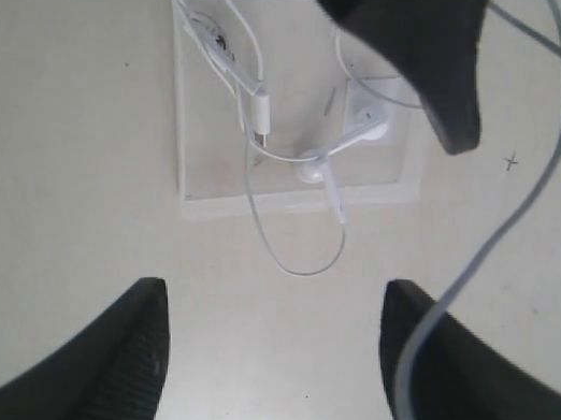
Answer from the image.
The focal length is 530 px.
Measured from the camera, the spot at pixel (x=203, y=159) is 0.227 meters away.
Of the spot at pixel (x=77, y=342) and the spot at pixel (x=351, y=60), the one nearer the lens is the spot at pixel (x=77, y=342).
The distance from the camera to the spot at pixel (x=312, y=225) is 0.257 meters.
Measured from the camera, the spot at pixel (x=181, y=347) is 0.271 meters away.
